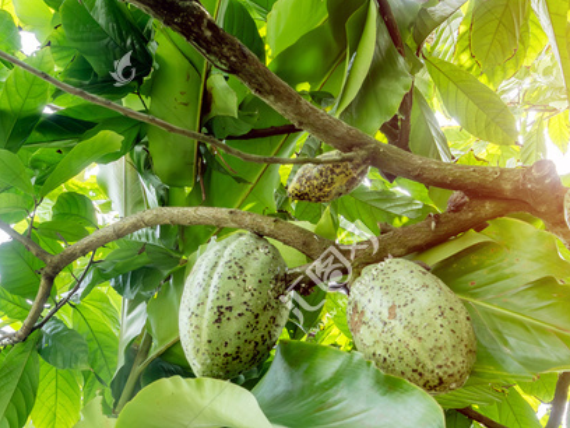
I wonder if point (111, 52) is further away from the camera than point (324, 266). Yes
Check which of point (6, 371) and the green cacao pod @ (232, 305) is farther from the camera. Answer in a sentence. Between point (6, 371) and the green cacao pod @ (232, 305), the more distant from the lens is point (6, 371).
What's the camera's distance to the ripening pod @ (326, 179)? Answer in a sentence. From the lens, the ripening pod @ (326, 179) is about 33.2in away.
camera to point (404, 304) distance pls
Answer in a sentence. The distance from the camera to point (404, 304) is 30.2in.
How much is the distance from the ripening pod @ (326, 179) to the green cacao pod @ (232, 305)? Answer in a sentence. Between the ripening pod @ (326, 179) and the green cacao pod @ (232, 305), the distance is 6.3in.
